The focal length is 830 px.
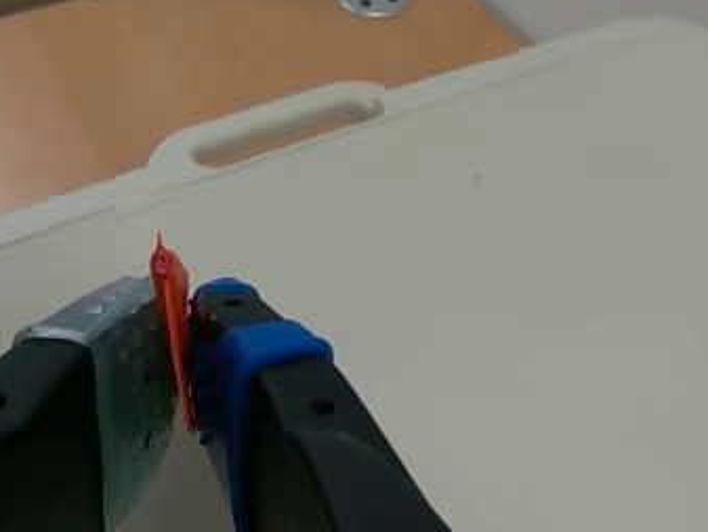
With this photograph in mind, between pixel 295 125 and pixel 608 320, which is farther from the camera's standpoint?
pixel 295 125

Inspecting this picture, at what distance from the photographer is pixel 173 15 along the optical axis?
80.0 centimetres

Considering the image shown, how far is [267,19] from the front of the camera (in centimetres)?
81.0

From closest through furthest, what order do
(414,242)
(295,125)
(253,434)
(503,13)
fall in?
(253,434) < (414,242) < (295,125) < (503,13)

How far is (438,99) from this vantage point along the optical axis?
1.408 feet

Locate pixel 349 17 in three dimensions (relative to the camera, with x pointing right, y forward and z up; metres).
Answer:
(-0.006, 0.825, 0.245)

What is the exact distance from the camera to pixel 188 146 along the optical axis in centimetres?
40.2

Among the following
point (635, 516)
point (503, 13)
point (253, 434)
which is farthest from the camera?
point (503, 13)

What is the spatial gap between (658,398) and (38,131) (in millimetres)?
551

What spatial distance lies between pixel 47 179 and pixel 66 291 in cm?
36.9

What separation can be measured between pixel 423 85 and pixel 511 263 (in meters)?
0.118

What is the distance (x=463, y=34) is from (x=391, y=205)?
0.491 metres

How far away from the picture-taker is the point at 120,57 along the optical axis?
0.753 m

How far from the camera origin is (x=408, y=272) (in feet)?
1.187

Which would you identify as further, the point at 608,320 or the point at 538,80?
the point at 538,80

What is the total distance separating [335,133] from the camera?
40.4 centimetres

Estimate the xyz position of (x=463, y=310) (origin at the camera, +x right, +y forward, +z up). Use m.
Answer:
(0.045, 0.353, -0.019)

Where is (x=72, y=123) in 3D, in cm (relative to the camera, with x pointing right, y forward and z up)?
(-24.4, 69.6, 12.4)

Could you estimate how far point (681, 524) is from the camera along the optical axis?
0.306m

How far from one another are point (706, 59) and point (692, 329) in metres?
0.190

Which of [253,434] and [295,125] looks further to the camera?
[295,125]

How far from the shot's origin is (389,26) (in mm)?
821

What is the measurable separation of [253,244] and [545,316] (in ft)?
0.419
